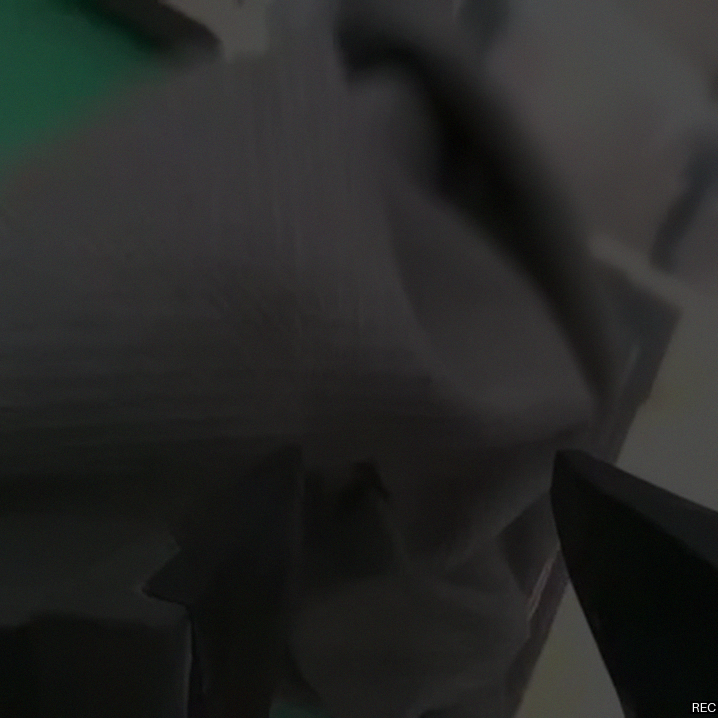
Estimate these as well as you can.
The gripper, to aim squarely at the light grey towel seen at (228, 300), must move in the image up.
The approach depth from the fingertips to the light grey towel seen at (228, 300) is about 33 mm.
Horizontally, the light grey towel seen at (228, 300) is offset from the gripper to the left.
